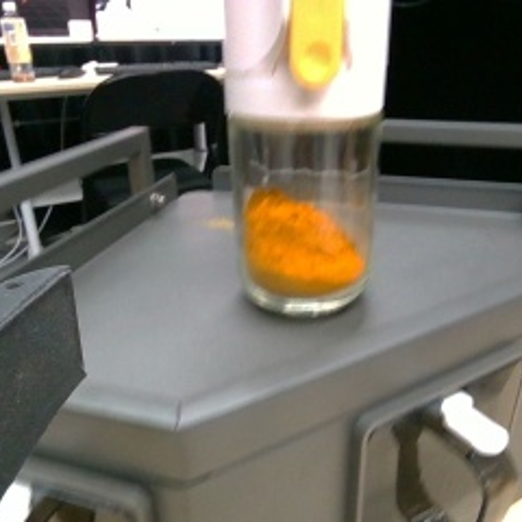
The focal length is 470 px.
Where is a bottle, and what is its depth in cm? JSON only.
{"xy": [303, 57], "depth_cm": 14.2}
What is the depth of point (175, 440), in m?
0.102
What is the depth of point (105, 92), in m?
1.338
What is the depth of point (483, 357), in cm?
14.9
